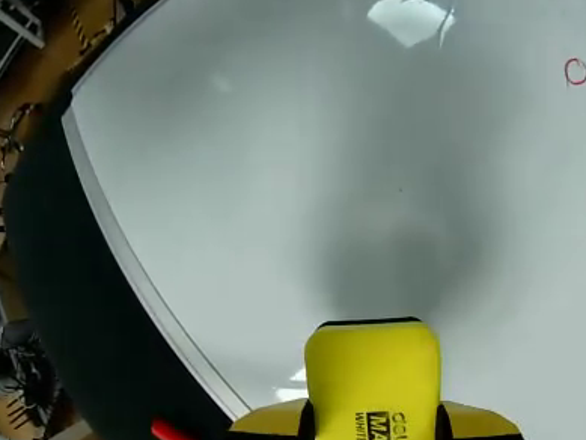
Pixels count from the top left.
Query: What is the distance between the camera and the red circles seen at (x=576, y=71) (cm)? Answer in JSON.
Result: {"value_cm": 15.7}
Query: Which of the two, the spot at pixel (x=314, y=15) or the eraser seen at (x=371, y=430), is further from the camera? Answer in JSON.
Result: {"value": "spot at pixel (x=314, y=15)"}
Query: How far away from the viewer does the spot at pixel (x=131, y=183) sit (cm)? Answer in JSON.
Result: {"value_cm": 21.9}
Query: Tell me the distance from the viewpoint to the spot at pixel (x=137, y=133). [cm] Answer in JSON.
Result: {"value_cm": 22.5}
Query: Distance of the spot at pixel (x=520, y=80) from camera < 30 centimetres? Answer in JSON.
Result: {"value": true}
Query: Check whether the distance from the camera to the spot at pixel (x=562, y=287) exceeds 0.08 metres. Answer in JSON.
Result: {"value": true}
